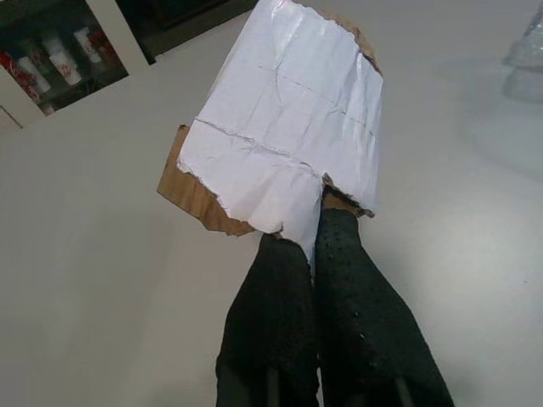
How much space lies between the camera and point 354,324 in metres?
0.061

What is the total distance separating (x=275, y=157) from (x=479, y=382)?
0.161 m

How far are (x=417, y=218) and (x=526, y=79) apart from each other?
0.197 metres

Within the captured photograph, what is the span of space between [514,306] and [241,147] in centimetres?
18.5

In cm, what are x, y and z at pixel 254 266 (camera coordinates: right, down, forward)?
(-0.4, 1.3, 7.4)

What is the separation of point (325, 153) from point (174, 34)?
0.972 metres

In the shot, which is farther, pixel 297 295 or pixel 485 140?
pixel 485 140

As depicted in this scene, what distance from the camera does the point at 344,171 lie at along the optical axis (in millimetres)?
100

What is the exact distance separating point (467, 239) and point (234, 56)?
0.628 feet

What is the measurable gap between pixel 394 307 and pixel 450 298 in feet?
0.530

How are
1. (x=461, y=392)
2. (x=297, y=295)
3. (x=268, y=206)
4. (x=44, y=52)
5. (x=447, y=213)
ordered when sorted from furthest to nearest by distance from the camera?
(x=44, y=52), (x=447, y=213), (x=461, y=392), (x=268, y=206), (x=297, y=295)

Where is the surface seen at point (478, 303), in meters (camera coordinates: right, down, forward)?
(0.116, 0.056, 0.193)

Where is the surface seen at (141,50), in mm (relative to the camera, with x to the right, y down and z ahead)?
(-350, -411, 906)

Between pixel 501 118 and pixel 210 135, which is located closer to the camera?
pixel 210 135

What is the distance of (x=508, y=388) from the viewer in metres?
0.164

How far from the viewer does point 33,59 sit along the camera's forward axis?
86.5 cm

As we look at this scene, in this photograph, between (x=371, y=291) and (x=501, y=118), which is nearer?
(x=371, y=291)

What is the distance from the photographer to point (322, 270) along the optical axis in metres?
0.074

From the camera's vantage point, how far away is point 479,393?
16.5 centimetres

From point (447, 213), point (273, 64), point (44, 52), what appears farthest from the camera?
point (44, 52)

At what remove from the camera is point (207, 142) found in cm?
9.5

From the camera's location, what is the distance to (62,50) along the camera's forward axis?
2.873ft

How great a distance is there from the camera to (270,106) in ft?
0.336
